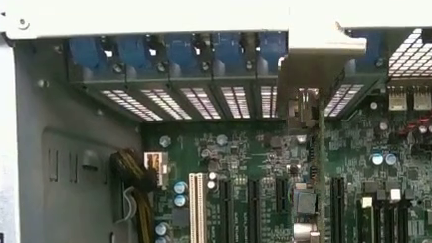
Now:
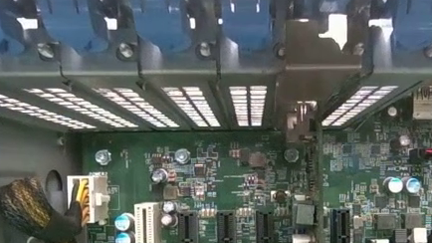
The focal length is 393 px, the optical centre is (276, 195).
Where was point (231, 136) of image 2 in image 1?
[257, 126]
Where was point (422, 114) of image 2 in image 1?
[396, 106]
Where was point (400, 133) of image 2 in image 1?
[381, 122]
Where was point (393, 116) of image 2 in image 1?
[375, 108]
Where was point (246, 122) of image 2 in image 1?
[267, 115]
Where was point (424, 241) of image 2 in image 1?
[398, 198]
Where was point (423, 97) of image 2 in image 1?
[396, 94]
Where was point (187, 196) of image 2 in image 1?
[225, 169]
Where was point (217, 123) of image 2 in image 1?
[248, 116]
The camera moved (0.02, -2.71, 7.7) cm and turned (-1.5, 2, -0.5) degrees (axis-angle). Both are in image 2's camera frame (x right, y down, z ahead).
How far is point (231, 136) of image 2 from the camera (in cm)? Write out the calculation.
Same point in image 1: (257, 126)
Lens distortion: small
Without the rotation = (257, 126) rotated by (1.5, -2, 0.5) degrees = (244, 115)
Shift in y = 115 - 136 = -21 px
Pixels from centre = 115 - 195 = -80 px
Depth = (focal length × move down - pixels from centre × move ahead) / shift = (393 × (-2.71) - (-80) × 7.7) / (-21) = (-1065.03 - (-616)) / (-21) = -449.03 / (-21) = 21.4 cm
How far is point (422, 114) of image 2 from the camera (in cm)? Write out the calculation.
Same point in image 1: (396, 106)
Lens distortion: small
Without the rotation = (396, 106) rotated by (1.5, -2, 0.5) degrees = (383, 97)
Shift in x = 383 - 422 = -39 px
Pixels from centre = 383 - 276 = 107 px
Depth = (focal length × move right - pixels from centre × move ahead) / shift = (393 × 0.02 - 107 × 7.7) / (-39) = (7.86 - 823.9) / (-39) = -816.04 / (-39) = 20.9 cm
